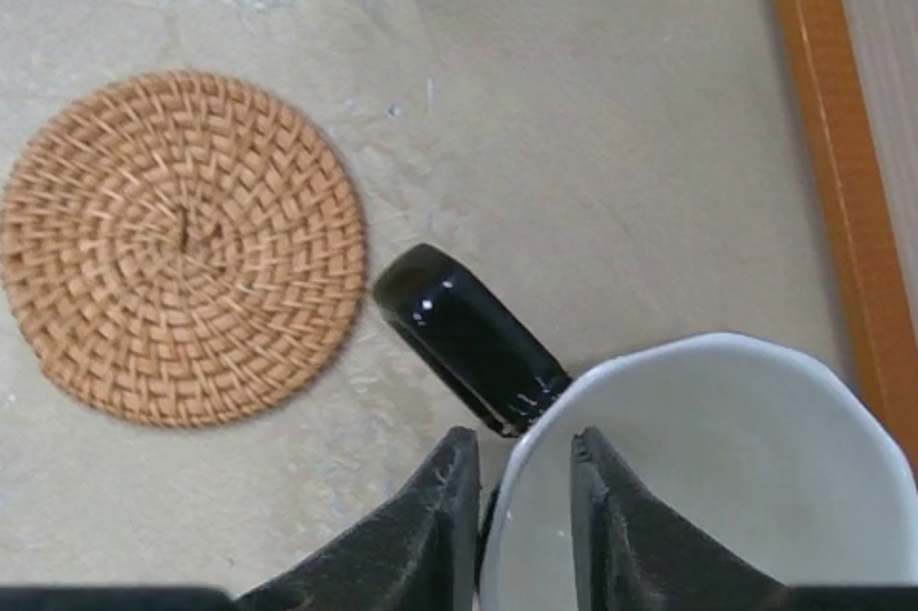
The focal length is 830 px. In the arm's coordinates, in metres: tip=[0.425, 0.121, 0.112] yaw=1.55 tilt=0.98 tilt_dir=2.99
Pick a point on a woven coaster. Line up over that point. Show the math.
Woven coaster: pixel (181, 246)
Spot straight below the gripper: (464, 433)
Gap right in the image ≈ -0.080 m
Gap up in the image ≈ 0.052 m
Image right, in the arm's axes = (cos(yaw), sin(yaw)) = (cos(1.55), sin(1.55)) = (0.021, 1.000)
Image up, in the arm's axes = (-sin(yaw), cos(yaw)) = (-1.000, 0.021)
Move = gap right * image right + gap up * image up = -0.080 * (0.021, 1.000) + 0.052 * (-1.000, 0.021) = (-0.054, -0.079) m
Target = tip + move = (0.425, 0.121) + (-0.054, -0.079) = (0.371, 0.042) m
Length of the move = sqrt((-0.054)^2 + (-0.079)^2) = 0.096 m
Already lined up (within 0.02 m)? 0.096 >= 0.02, so no
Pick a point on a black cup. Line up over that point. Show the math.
Black cup: pixel (739, 461)
Spot straight below the gripper: (464, 433)
Gap right in the image ≈ 0.052 m
Gap up in the image ≈ -0.005 m
Image right, in the arm's axes = (cos(yaw), sin(yaw)) = (cos(1.55), sin(1.55)) = (0.021, 1.000)
Image up, in the arm's axes = (-sin(yaw), cos(yaw)) = (-1.000, 0.021)
Move = gap right * image right + gap up * image up = 0.052 * (0.021, 1.000) + (-0.005) * (-1.000, 0.021) = (0.006, 0.052) m
Target = tip + move = (0.425, 0.121) + (0.006, 0.052) = (0.431, 0.173) m
Length of the move = sqrt(0.006^2 + 0.052^2) = 0.052 m
Already lined up (within 0.02 m)? 0.052 >= 0.02, so no
